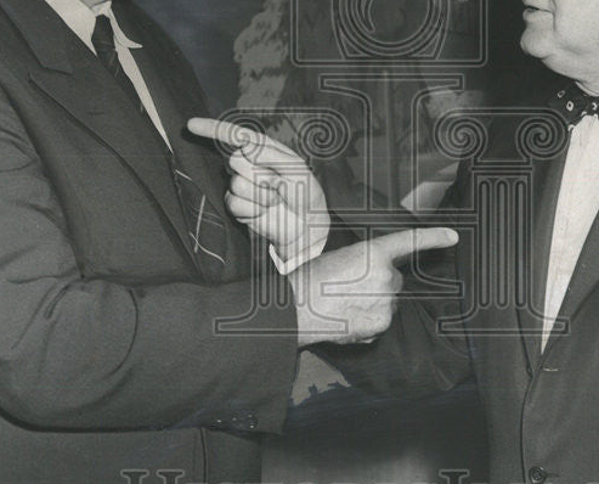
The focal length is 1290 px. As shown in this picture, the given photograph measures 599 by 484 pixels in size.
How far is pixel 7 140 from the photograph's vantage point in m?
3.64

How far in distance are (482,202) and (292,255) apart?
0.57 m

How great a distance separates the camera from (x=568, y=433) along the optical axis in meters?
3.62

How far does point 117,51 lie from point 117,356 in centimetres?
86

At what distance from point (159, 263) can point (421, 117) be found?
855mm

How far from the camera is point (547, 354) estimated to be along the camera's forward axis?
11.8 ft

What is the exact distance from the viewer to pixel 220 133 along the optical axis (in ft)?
12.3

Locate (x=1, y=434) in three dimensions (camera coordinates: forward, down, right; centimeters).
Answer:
(368, 53, -82)

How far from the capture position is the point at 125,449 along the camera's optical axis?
3736 millimetres

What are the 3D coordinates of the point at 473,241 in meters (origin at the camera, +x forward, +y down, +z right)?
(3.70, 0.00, 0.50)

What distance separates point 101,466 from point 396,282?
977mm

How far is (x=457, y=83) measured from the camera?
12.2 ft

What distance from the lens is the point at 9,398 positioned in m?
3.65

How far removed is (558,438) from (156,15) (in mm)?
1667

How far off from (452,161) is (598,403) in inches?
31.4

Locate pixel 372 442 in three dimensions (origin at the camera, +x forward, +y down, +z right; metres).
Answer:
(3.77, 0.58, 0.21)

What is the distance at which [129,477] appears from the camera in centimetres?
376

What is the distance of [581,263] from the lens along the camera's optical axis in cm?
356
